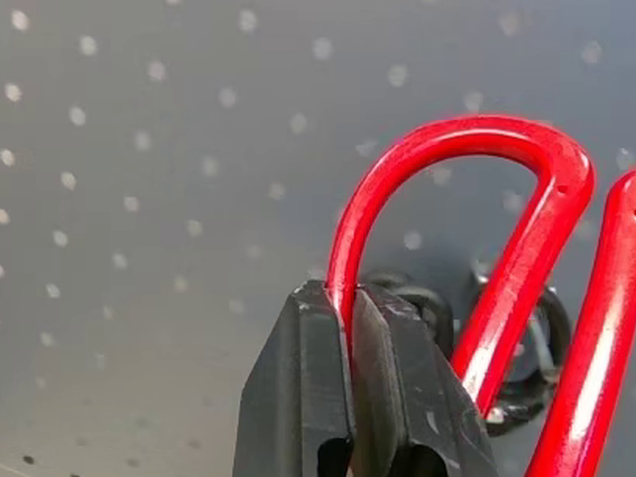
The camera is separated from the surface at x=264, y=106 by twenty centimetres.
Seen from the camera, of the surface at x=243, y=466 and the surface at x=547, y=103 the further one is the surface at x=547, y=103.
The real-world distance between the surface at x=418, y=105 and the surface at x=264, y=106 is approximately five centimetres.
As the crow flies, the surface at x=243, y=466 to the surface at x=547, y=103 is fifteen centimetres.
